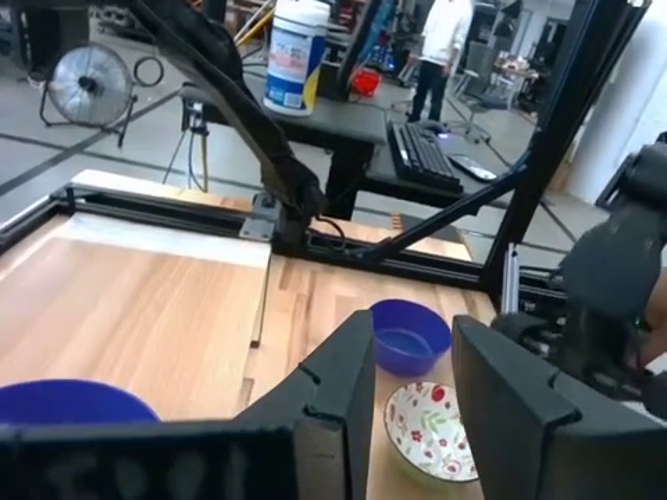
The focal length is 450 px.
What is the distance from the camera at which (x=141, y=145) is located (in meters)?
3.200

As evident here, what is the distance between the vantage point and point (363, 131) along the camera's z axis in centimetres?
102.4

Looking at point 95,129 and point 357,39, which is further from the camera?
point 95,129

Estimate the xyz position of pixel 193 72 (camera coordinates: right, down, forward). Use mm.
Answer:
(-148, -190, 499)

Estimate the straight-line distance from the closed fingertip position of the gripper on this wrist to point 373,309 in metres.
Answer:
0.523

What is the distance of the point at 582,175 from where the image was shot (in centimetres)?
371.9

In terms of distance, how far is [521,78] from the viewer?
4.120 m

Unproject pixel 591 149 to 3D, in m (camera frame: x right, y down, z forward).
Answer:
(2.189, -0.858, 3.620)

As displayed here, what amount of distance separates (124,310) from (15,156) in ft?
9.656

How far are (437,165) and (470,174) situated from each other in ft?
0.379

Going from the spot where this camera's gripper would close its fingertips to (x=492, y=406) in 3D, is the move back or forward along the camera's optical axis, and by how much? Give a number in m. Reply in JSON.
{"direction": "back", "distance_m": 0.031}

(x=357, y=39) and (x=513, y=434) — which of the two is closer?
(x=513, y=434)

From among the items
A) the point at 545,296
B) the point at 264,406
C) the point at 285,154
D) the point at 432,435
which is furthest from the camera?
the point at 545,296

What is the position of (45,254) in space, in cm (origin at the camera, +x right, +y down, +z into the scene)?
(-24.9, 0.4, 41.4)

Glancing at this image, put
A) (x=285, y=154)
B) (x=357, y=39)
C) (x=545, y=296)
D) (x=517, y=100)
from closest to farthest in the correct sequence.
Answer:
(x=285, y=154)
(x=545, y=296)
(x=357, y=39)
(x=517, y=100)

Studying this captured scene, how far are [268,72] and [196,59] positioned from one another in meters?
0.507

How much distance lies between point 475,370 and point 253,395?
45.5cm

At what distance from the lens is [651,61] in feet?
10.606

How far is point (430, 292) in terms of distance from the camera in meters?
0.747

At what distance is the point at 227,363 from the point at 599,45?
600 millimetres

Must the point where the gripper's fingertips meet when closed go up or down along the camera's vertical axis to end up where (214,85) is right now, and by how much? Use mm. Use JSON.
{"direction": "up", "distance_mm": 204}

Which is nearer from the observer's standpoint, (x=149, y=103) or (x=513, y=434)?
(x=513, y=434)

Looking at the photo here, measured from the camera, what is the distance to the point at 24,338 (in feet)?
1.072

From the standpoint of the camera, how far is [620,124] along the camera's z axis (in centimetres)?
346.5

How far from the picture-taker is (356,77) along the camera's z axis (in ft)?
4.191

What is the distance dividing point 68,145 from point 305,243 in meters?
2.808

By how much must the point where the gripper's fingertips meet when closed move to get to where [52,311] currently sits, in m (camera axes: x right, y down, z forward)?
(-0.229, 0.026, 0.247)
